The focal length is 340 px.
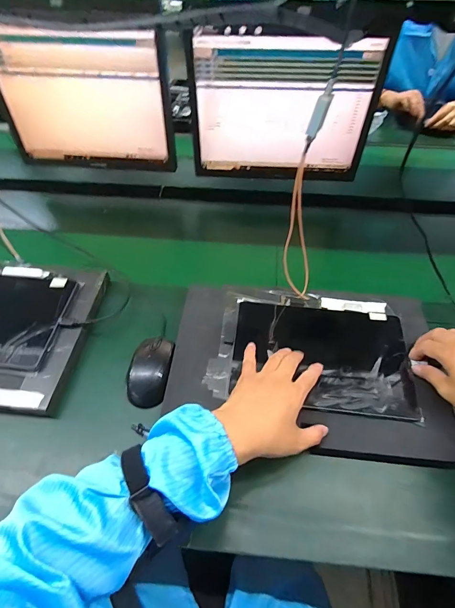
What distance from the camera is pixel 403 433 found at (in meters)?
0.441

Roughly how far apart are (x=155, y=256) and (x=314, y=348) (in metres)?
0.442

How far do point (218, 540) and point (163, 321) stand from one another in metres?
0.315

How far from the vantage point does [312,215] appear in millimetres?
929

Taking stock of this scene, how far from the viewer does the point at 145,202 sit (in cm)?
91.5

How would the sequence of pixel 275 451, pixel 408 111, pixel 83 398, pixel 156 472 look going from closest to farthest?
1. pixel 156 472
2. pixel 275 451
3. pixel 83 398
4. pixel 408 111

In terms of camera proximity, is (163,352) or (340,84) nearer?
(163,352)

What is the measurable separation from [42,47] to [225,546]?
2.874ft

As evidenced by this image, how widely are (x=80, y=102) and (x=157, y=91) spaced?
6.81 inches

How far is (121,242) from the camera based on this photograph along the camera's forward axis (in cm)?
75.7

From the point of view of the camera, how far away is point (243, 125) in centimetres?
71.9

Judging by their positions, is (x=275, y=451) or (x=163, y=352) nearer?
(x=275, y=451)

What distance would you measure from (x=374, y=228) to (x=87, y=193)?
76.7 cm

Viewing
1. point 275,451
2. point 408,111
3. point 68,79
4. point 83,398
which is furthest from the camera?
point 408,111

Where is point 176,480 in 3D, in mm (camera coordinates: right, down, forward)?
(-47, 162, 317)

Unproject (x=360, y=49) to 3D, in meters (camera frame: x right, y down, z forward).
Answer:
(0.221, -0.422, 0.571)

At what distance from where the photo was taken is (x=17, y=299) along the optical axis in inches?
22.82

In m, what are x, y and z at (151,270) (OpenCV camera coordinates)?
(-0.175, -0.078, 0.794)

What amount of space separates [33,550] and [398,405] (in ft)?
1.398

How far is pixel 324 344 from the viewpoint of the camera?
0.829 m

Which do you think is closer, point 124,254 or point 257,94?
point 257,94

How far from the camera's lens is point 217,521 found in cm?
41.3

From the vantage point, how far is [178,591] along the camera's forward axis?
49.7cm
